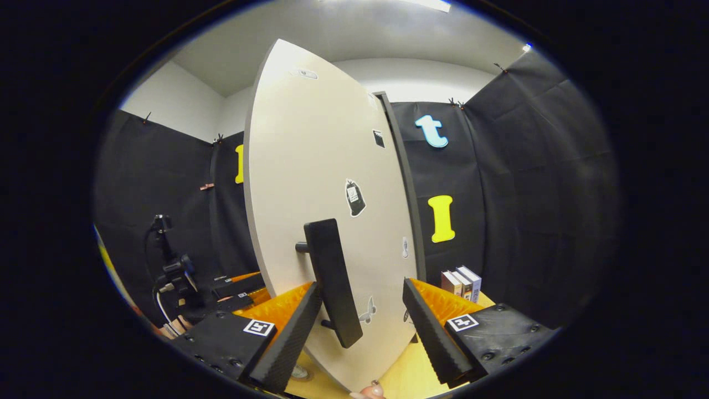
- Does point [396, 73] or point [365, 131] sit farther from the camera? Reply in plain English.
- Between point [396, 73] and point [365, 131], the greater distance from the camera belongs to point [396, 73].
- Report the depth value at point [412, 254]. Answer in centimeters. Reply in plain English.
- Point [412, 254] appears at a camera distance of 40.8 centimetres.
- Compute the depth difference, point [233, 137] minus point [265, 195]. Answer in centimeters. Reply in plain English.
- The depth offset of point [233, 137] relative to point [265, 195] is 98.1 centimetres.
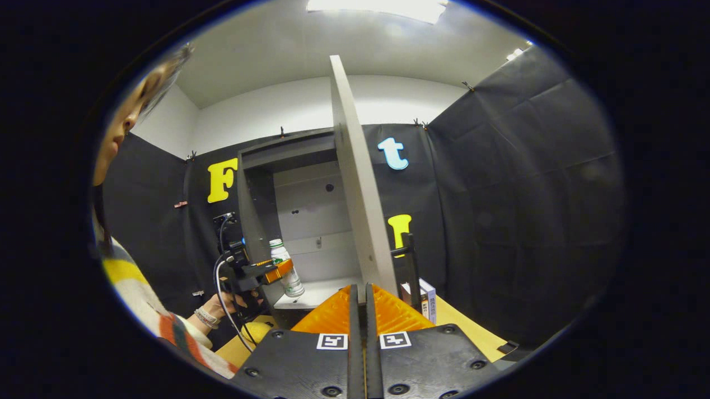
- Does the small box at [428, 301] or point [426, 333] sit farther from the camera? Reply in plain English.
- Between the small box at [428, 301] and point [426, 333], the greater distance from the camera belongs to the small box at [428, 301].
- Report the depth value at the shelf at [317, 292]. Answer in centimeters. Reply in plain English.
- The shelf at [317, 292] appears at a camera distance of 60.5 centimetres.
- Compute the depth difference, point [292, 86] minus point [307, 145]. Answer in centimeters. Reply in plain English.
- The depth offset of point [292, 86] relative to point [307, 145] is 88.3 centimetres.
